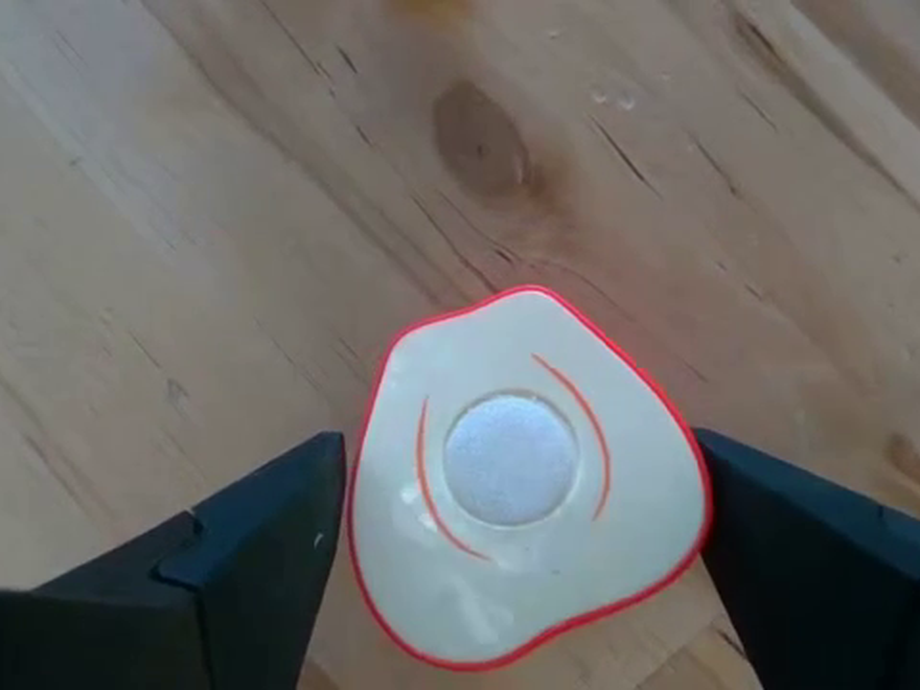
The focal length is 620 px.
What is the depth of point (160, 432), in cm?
13.0
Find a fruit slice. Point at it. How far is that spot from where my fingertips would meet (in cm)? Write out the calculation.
Where the fingertips would meet: at (524, 451), depth ≈ 10.9 cm
Fruit slice: at (531, 501), depth ≈ 9.3 cm
Forward = object depth - fingertip depth = 9.3 - 10.9 = -1.6 cm
Right of the fingertips ≈ 0.0 cm
Down from the fingertips ≈ 0.5 cm
Total distance = √(forward² + right² + down²) = √((-1.6)² + 0.0² + 0.5²) = 1.7 cm
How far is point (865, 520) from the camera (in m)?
0.072
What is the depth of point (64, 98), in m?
0.135
